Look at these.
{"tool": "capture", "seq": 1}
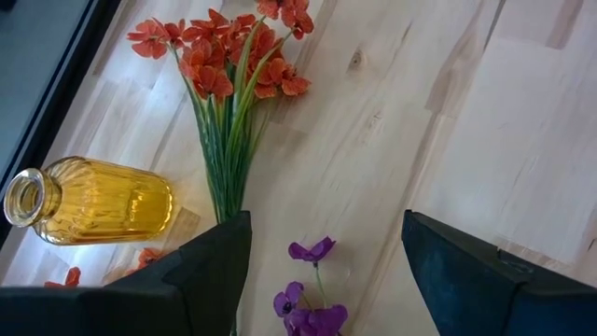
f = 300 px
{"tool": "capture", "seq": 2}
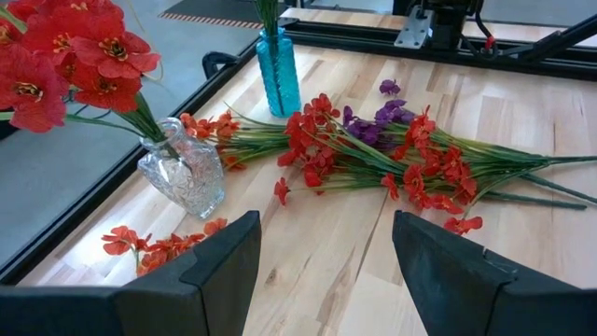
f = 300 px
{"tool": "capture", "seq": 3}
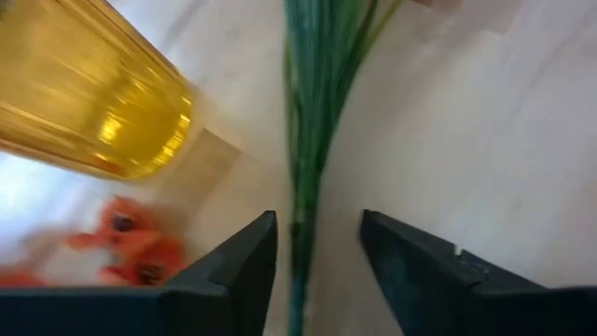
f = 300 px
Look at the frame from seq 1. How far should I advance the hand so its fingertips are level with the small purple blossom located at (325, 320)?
0.046 m
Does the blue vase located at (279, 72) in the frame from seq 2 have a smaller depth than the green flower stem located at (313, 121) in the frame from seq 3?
nope
